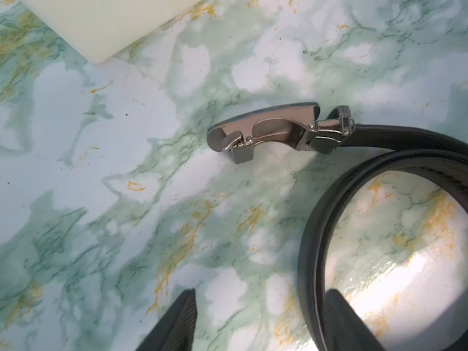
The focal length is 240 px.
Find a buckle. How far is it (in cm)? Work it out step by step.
Location: (288, 124)
Edges: (207, 140), (354, 123)
Apparent span = √((354 − 207)² + (140 − 123)²) = 148 px
Physical span ≈ 9.2 cm
Distance = focal length × physical span / apparent span = 240 × 9.2 / 148 = 14.9 cm
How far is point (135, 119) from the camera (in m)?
0.17
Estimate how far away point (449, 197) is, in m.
0.17
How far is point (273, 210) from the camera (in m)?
0.17
